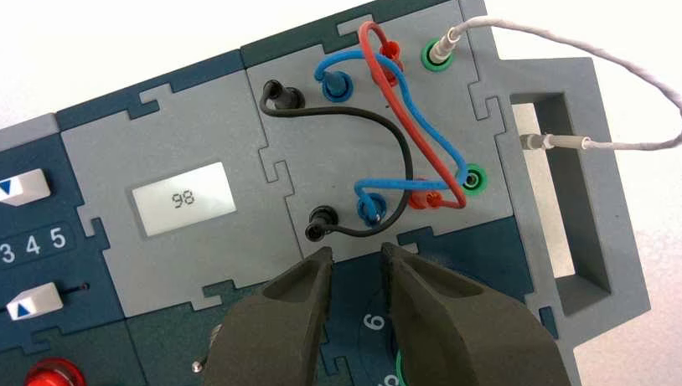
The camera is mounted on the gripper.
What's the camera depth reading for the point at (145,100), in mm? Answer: 167 mm
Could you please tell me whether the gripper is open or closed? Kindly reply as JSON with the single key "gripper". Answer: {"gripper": "open"}
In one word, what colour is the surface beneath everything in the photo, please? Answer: White
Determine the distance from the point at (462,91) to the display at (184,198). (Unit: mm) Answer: 138 mm
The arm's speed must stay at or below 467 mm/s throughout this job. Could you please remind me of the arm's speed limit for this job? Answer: 467 mm/s
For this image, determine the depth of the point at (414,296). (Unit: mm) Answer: 100 mm
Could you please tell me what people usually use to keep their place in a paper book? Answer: A bookmark
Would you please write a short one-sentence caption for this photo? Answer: A robot gripper hovers over a modular task board with coloured cables and a small display.
